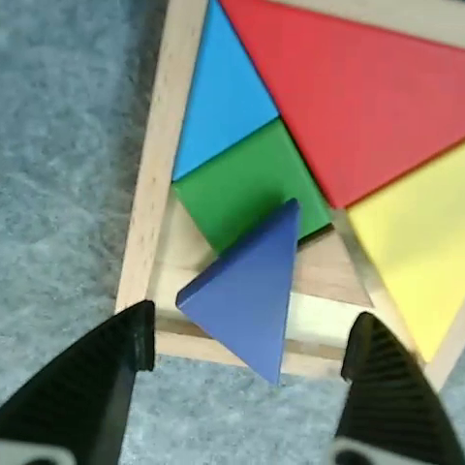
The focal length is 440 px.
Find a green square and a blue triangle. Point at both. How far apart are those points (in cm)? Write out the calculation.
Green square: pixel (232, 191), depth ≈ 12.5 cm
Blue triangle: pixel (230, 101), depth ≈ 11.6 cm
Gap in the image plane ≈ 2.3 cm
Depth gap = 12.5 - 11.6 = 0.9 cm
Distance = sqrt(gap in the image plane^2 + depth gap^2) = sqrt(2.3^2 + 0.9^2) = 2.5 cm
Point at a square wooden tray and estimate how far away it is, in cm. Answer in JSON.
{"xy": [168, 252], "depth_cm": 14.2}
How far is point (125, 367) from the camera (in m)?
0.102
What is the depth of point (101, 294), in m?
0.149
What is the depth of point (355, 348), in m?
0.103
